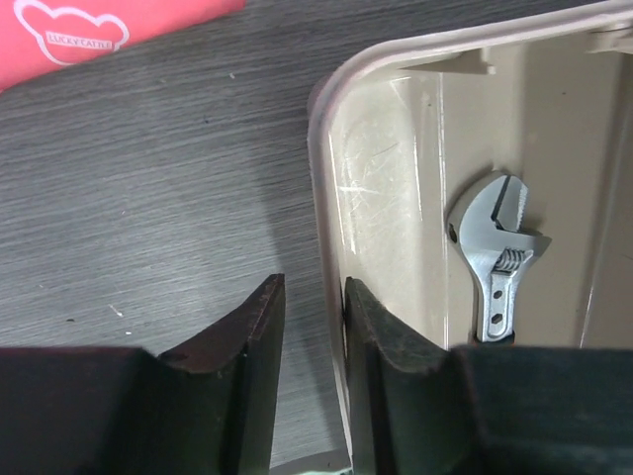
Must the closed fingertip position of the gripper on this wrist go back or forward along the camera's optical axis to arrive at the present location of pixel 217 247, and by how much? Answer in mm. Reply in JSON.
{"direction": "forward", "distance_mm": 73}

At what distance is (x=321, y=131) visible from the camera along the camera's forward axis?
3.71 inches

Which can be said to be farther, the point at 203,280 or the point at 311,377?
the point at 311,377

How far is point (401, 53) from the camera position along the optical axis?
9.0cm

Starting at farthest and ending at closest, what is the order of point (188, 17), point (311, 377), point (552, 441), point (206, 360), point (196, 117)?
point (311, 377)
point (196, 117)
point (188, 17)
point (206, 360)
point (552, 441)

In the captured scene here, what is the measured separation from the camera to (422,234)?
244mm

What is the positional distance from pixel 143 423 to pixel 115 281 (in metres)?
0.209

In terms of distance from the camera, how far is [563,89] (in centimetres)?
21.9

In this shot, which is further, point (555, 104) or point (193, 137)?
point (555, 104)

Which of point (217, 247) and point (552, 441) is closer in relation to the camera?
point (552, 441)

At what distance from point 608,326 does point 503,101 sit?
0.729 ft

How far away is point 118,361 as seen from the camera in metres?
0.034

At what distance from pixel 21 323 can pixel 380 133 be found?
230 mm

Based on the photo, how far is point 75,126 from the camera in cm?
18.1

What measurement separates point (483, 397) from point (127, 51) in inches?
7.75

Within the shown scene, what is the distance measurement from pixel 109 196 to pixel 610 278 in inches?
13.63

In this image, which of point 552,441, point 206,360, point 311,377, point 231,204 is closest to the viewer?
point 552,441

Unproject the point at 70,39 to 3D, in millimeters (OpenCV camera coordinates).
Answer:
(-86, -70, 134)

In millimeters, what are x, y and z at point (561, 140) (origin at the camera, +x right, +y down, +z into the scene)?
(148, -60, 232)

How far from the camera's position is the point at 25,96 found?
172 mm

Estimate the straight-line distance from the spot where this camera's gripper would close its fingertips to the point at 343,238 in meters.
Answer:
0.087

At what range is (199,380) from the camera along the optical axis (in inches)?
1.78

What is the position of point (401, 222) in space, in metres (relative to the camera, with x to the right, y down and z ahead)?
(0.051, -0.010, 0.237)

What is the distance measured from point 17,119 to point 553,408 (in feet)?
0.734

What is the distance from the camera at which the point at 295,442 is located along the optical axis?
1.011 feet

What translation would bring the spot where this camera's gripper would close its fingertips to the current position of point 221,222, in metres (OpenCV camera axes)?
(-0.051, -0.026, 0.067)

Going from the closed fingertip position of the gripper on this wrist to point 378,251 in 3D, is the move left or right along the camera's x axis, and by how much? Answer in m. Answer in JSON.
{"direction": "right", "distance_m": 0.041}
